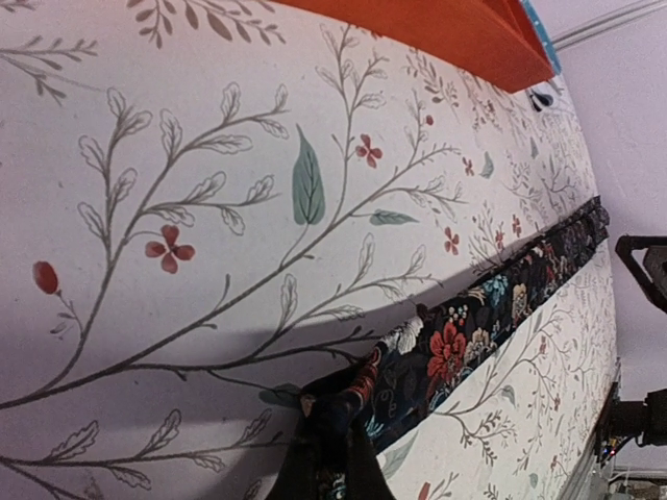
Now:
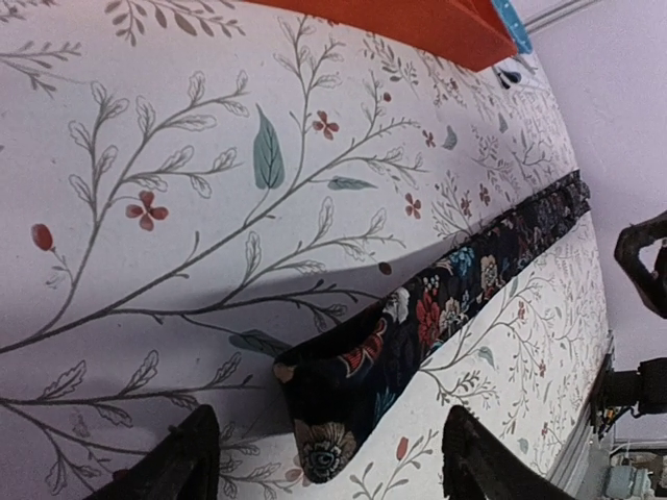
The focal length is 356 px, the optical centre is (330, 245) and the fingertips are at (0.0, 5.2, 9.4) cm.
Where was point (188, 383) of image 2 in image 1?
[213, 443]
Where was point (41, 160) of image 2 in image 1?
[45, 183]
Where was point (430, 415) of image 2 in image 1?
[453, 458]
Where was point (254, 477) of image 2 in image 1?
out of view
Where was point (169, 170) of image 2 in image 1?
[196, 200]
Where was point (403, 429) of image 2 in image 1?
[427, 475]
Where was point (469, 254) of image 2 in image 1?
[503, 283]
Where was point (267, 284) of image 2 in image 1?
[302, 334]
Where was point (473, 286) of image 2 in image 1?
[504, 316]
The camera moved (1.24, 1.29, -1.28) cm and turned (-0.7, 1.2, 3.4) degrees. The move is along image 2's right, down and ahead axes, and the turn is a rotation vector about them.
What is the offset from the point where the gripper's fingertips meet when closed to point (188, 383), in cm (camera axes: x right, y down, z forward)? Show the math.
Match in image 1: (213, 443)
Lens distortion: too large to triangulate
Depth ≈ 9.5 cm
Right of the camera ≈ -4.2 cm
Down from the camera ≈ 4.1 cm
From the fingertips = (right, down, depth) - fingertips = (-4.2, 4.1, 9.5) - (0.0, 5.2, 9.4) = (-4.2, -1.1, 0.1) cm
Is that point where the fingertips would close? maybe
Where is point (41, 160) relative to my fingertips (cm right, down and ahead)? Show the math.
Match in image 1: (45, 183)
Lens distortion: too large to triangulate
Depth ≈ 7.8 cm
Right of the camera ≈ -8.4 cm
Down from the camera ≈ -2.4 cm
From the fingertips = (right, down, depth) - fingertips = (-8.4, -2.4, 7.8) - (0.0, 5.2, 9.4) = (-8.4, -7.6, -1.6) cm
Is that point where the fingertips would close? no
